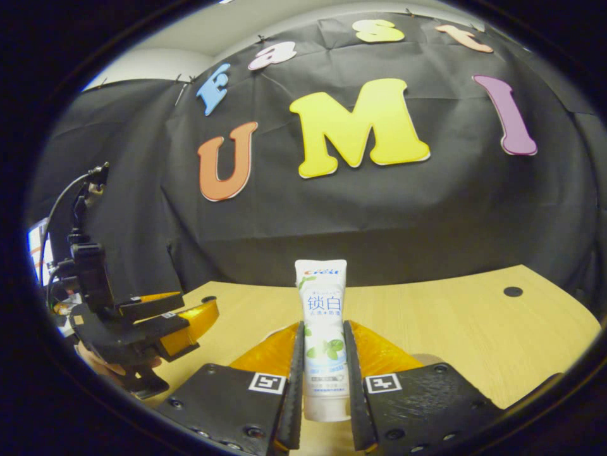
Input: Out of the toothpaste tube located at [322, 335] and pixel [494, 240], which is closer in? Return JSON.
Output: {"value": "toothpaste tube located at [322, 335]"}
Input: Out of pixel [406, 107] and pixel [231, 163], which is closer in? Return JSON.
Output: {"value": "pixel [406, 107]"}
Input: Out of pixel [286, 133] and pixel [196, 212], which is closer in? Return JSON.
Output: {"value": "pixel [286, 133]"}
Input: Out of pixel [404, 153] and pixel [264, 114], which is closer in? Return JSON.
Output: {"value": "pixel [404, 153]"}
